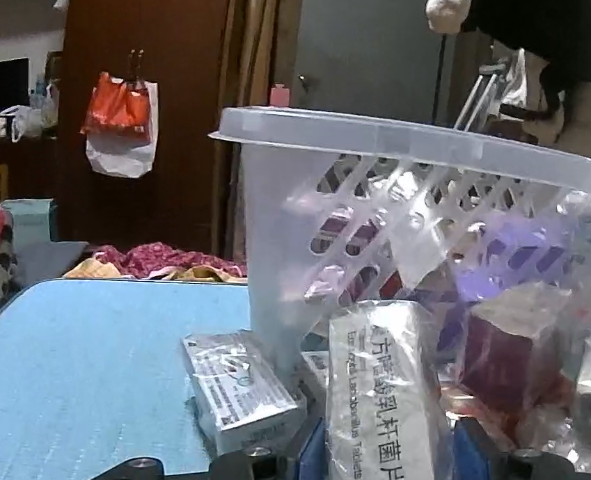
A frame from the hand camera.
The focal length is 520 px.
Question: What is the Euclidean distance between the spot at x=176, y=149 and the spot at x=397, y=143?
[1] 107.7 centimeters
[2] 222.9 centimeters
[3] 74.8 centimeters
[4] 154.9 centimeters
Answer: 2

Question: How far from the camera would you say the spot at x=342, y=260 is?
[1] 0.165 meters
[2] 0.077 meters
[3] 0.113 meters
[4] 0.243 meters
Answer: 4

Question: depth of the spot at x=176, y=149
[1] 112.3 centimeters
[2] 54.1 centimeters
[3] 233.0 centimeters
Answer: 3

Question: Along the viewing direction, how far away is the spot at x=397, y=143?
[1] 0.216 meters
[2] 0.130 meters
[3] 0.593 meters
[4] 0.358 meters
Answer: 1

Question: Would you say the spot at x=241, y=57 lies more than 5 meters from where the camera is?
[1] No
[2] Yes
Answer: 1

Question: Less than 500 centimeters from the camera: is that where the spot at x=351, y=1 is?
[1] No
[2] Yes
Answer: 2

